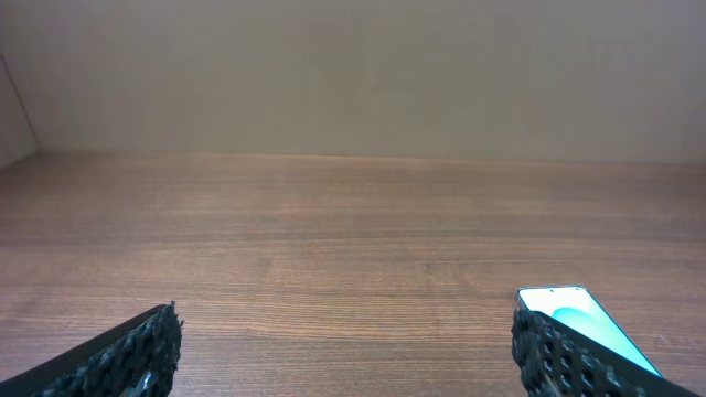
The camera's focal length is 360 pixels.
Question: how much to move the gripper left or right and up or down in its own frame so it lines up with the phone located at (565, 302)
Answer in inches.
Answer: 7.7 in to the right; 6.2 in down

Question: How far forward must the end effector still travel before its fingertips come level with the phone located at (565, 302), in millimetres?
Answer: 183 mm

